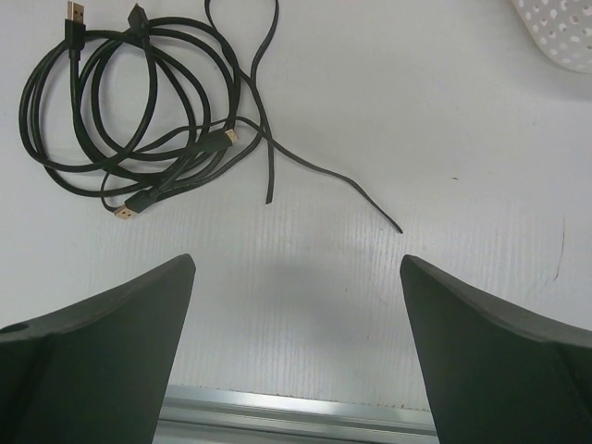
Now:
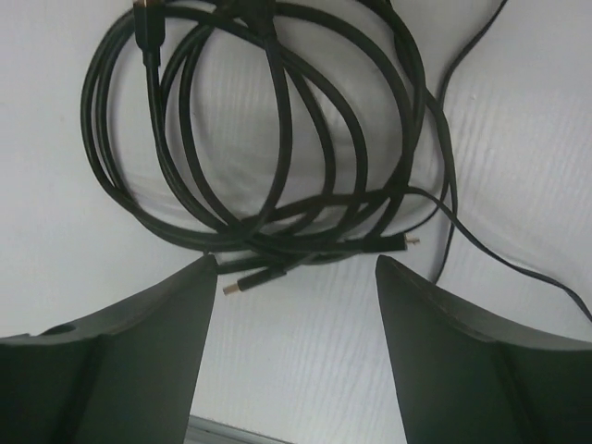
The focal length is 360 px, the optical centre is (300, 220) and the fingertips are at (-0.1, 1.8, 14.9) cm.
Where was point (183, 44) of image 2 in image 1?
[97, 52]
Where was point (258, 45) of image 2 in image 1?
[141, 48]
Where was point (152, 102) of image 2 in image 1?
[72, 84]
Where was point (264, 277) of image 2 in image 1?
[144, 196]
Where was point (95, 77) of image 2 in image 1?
[34, 82]
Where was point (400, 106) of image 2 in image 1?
[226, 80]
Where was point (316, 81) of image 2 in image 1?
[175, 65]
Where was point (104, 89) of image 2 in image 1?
[39, 88]
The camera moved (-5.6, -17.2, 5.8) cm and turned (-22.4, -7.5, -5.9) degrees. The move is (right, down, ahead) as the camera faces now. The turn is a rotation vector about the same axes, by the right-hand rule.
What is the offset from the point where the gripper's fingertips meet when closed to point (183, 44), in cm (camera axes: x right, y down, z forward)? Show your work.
In image 1: (97, 52)
Lens distortion: small
Corrected for the turn = (97, 52) rotated by (22.4, 7.5, 5.9) degrees = (131, -174)
Disparity in y = -174 - 44 = -218 px
Pixels from centre = -174 - 220 = -394 px
Depth = (focal length * move down - pixels from centre * move ahead) / disparity = (360 * (-17.2) - (-394) * 5.8) / (-218) = (-6192 - (-2285.2)) / (-218) = -3906.8 / (-218) = 17.9 cm
Right of the camera = (x - centre x) * depth / focal length = (183 - 300) * 17.9 / 360 = -5.8 cm
Down from the camera = (y - centre y) * depth / focal length = (44 - 220) * 17.9 / 360 = -8.8 cm
Offset = (right, down, depth) - fingertips = (-5.8, -8.8, 17.9) - (-0.1, 1.8, 14.9) = (-5.7, -10.6, 3.0) cm
Between the fingers? no
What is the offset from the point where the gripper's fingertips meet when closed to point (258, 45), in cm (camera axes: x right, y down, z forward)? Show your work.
In image 1: (141, 48)
Lens distortion: small
Corrected for the turn = (141, 48) rotated by (22.4, 7.5, 5.9) degrees = (183, -181)
Disparity in y = -181 - 45 = -226 px
Pixels from centre = -181 - 220 = -401 px
Depth = (focal length * move down - pixels from centre * move ahead) / disparity = (360 * (-17.2) - (-401) * 5.8) / (-226) = (-6192 - (-2325.8)) / (-226) = -3866.2 / (-226) = 17.1 cm
Right of the camera = (x - centre x) * depth / focal length = (258 - 300) * 17.1 / 360 = -2.0 cm
Down from the camera = (y - centre y) * depth / focal length = (45 - 220) * 17.1 / 360 = -8.3 cm
Offset = (right, down, depth) - fingertips = (-2.0, -8.3, 17.1) - (-0.1, 1.8, 14.9) = (-1.9, -10.1, 2.2) cm
Between the fingers? no
